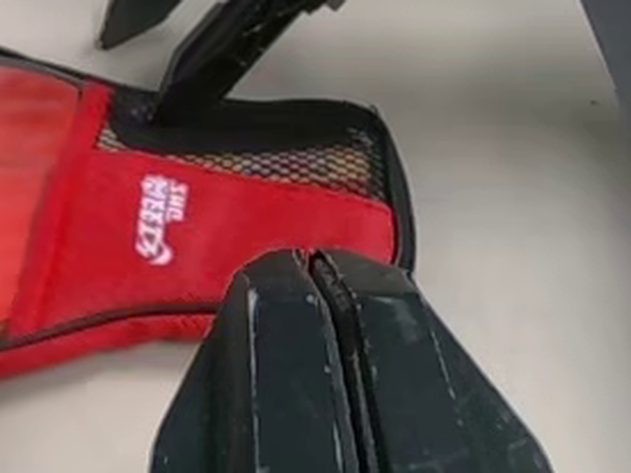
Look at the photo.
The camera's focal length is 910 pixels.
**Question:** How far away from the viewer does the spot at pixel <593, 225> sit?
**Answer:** 33.7 cm

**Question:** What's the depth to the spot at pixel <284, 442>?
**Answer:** 6.4 cm

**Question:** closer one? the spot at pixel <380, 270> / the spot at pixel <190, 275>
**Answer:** The spot at pixel <380, 270>

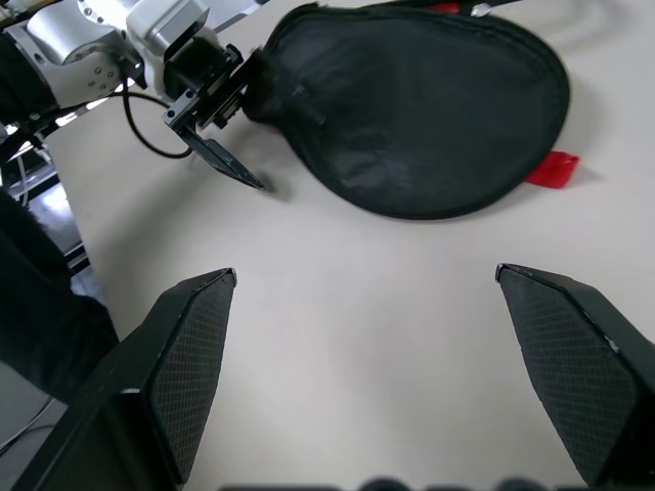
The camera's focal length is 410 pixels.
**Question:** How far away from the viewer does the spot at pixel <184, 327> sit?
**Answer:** 7.1 cm

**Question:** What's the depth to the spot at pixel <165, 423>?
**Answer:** 6.2 cm

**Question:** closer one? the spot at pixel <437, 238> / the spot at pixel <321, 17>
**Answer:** The spot at pixel <437, 238>

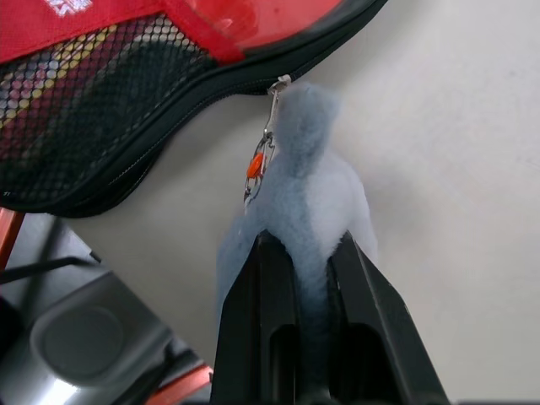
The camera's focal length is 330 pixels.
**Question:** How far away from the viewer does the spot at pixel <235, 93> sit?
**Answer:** 14.4 cm

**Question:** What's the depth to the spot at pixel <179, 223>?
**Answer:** 15.0 cm

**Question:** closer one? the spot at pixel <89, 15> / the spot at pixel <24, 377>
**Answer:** The spot at pixel <89, 15>

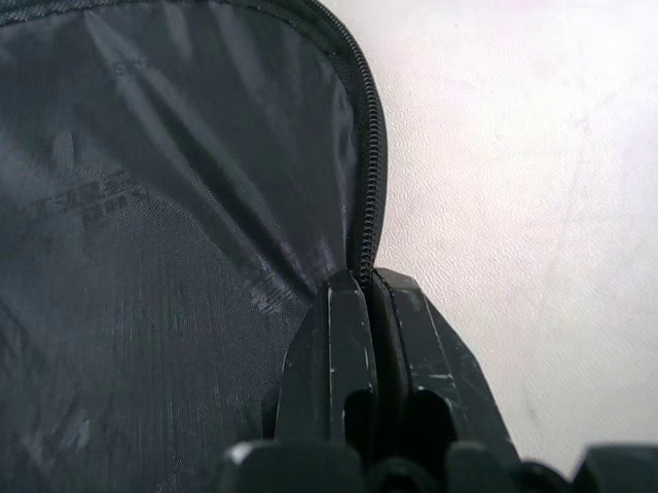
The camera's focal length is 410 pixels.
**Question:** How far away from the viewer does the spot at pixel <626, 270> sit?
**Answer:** 11.7 cm

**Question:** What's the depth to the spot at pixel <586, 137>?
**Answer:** 13.6 cm

